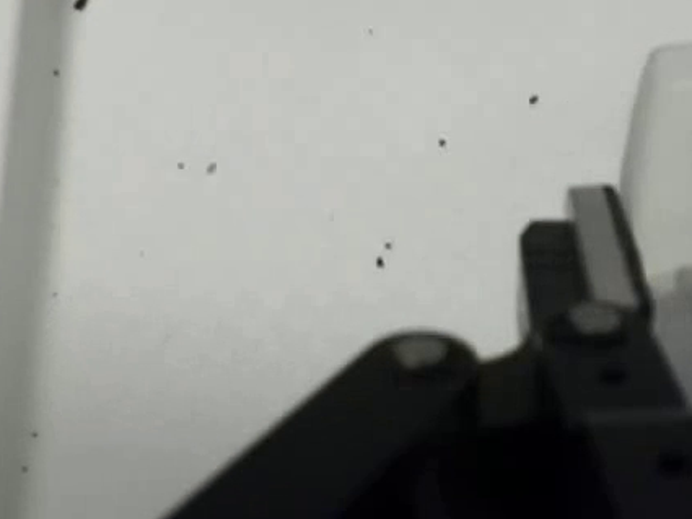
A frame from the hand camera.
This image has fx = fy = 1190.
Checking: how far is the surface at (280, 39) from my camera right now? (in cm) 42.9 centimetres
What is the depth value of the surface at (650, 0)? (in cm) 39.4 centimetres
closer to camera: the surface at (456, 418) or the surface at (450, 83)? The surface at (456, 418)
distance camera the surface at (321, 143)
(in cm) 41.7 centimetres
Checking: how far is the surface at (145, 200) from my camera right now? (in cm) 43.0 centimetres
